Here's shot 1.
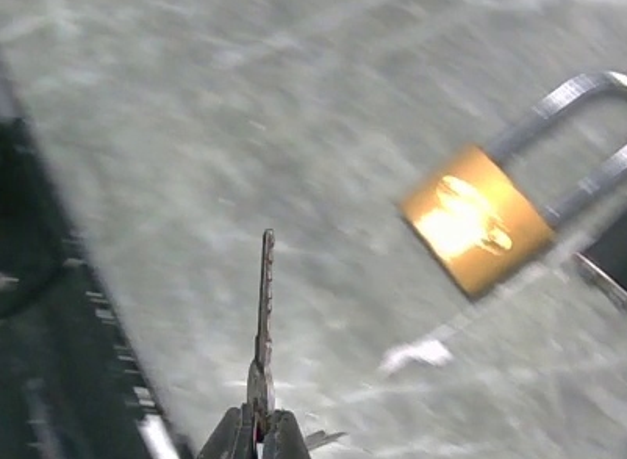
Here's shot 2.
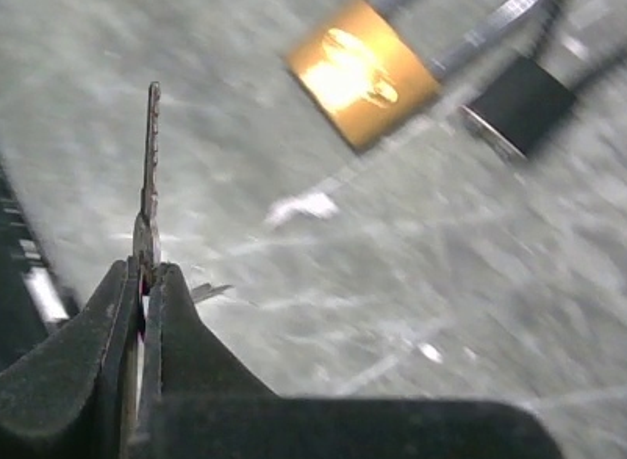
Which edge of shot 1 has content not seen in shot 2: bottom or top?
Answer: Top.
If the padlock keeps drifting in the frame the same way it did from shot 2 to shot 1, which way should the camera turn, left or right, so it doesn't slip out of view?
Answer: Right.
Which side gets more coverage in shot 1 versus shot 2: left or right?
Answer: Left.
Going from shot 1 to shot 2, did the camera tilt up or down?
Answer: Down.
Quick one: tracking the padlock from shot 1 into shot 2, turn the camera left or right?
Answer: Left.
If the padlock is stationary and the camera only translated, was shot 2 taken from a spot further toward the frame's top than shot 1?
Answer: No.
